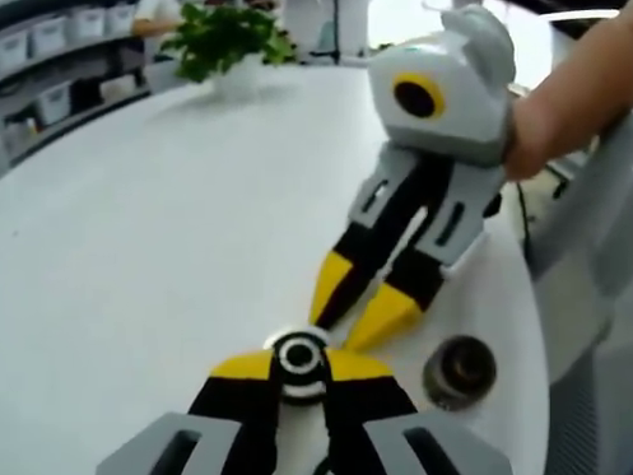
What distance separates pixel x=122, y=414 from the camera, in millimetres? That's 99 millimetres.
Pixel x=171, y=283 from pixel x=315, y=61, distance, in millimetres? It comes to 1956 millimetres.
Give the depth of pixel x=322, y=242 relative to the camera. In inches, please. It's 8.6 inches away.
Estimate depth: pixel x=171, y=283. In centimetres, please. The depth is 17.7 centimetres.
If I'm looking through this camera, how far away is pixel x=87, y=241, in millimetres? It's roughly 205 millimetres from the lens.
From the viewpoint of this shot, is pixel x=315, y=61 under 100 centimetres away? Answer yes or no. no
